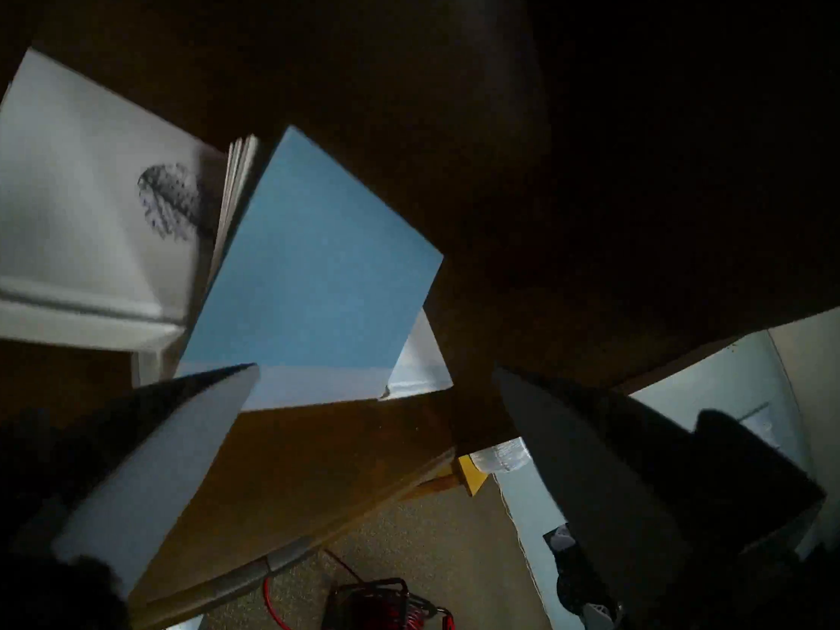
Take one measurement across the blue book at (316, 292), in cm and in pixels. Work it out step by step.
Actual size ≈ 16.2 cm
Edges: (265, 408), (364, 186)
Size in the image = sqrt((364 - 265)^2 + (408 - 186)^2) = 243 px
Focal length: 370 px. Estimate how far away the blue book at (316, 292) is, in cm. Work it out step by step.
Depth = focal length * actual size / size in the image = 370 * 16.2 / 243 = 24.7 cm
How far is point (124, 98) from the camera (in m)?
0.214
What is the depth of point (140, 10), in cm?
17.2
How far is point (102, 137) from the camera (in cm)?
18.4
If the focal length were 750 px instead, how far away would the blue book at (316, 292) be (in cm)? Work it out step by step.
Depth = focal length * actual size / size in the image = 750 * 16.2 / 243 = 50.0 cm
